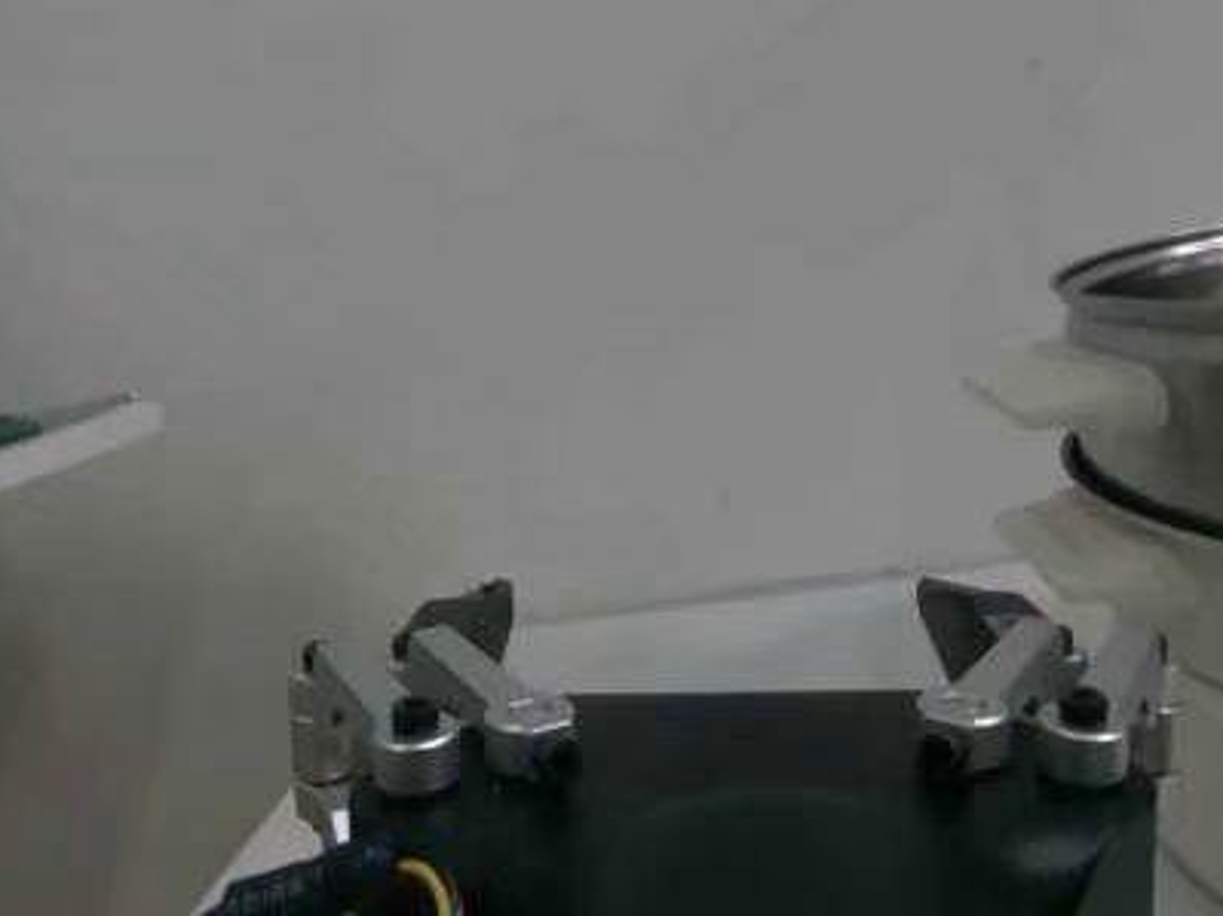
the handle at (1062,384) max extent: 6.2 centimeters
depth to the handle at (1062,384): 33.8 centimeters
